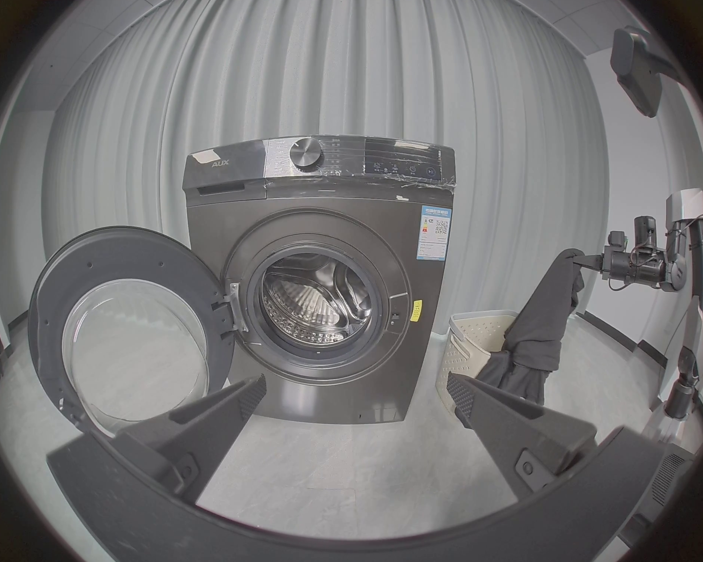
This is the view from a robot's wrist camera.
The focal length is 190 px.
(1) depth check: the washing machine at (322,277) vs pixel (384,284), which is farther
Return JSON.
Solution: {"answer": "washing machine at (322,277)"}
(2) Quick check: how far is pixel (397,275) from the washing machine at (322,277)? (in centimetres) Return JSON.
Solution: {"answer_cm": 37.2}
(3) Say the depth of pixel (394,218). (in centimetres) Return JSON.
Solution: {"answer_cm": 36.8}
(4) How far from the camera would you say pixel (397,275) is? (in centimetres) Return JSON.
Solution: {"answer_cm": 41.9}
